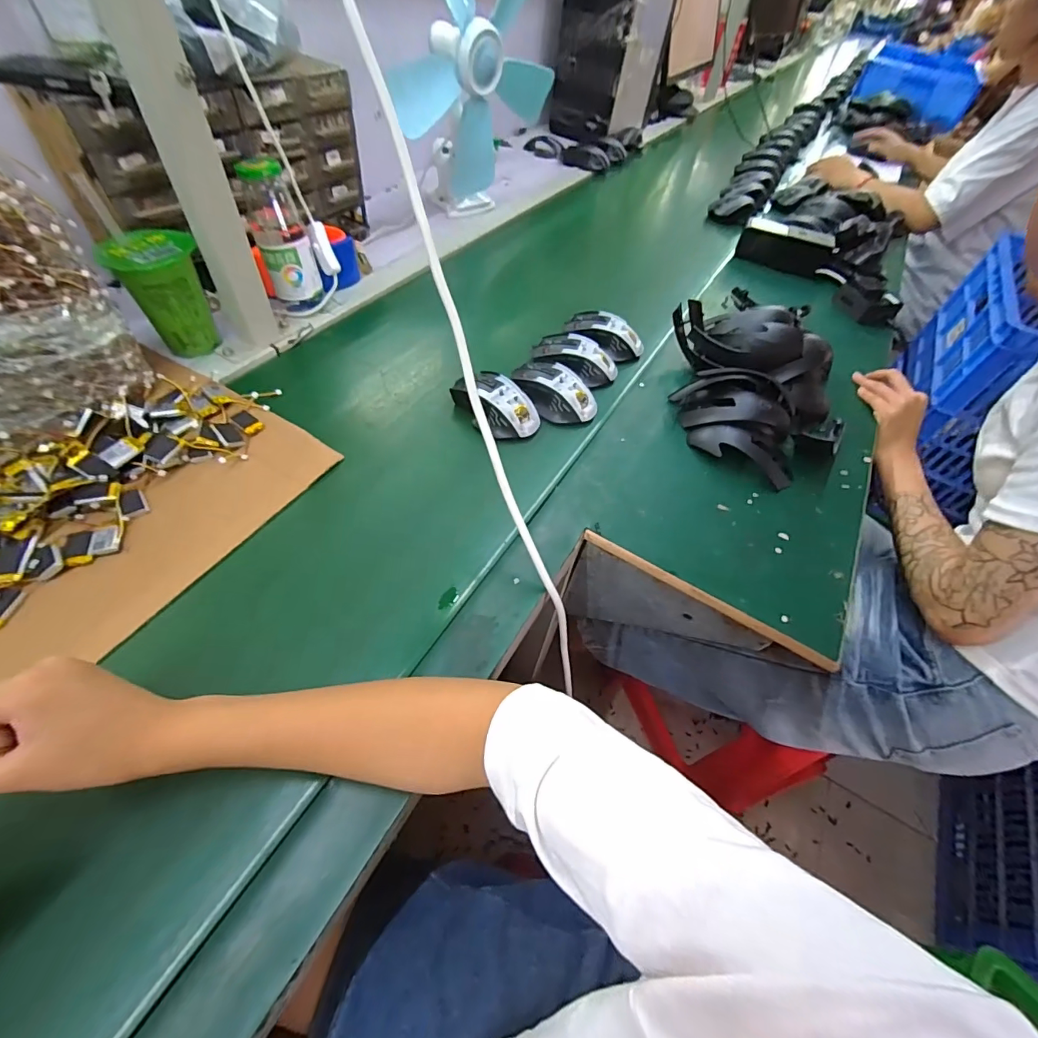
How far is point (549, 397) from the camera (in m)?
0.557
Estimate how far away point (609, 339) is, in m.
0.645
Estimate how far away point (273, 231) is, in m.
0.569
